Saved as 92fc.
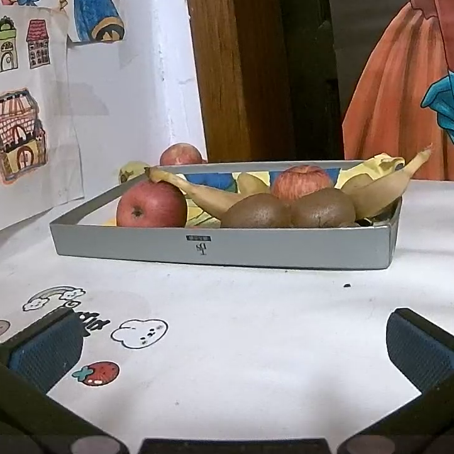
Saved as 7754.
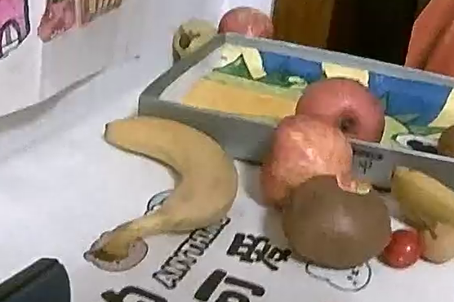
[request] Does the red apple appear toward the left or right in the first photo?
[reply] left
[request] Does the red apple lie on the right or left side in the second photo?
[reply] right
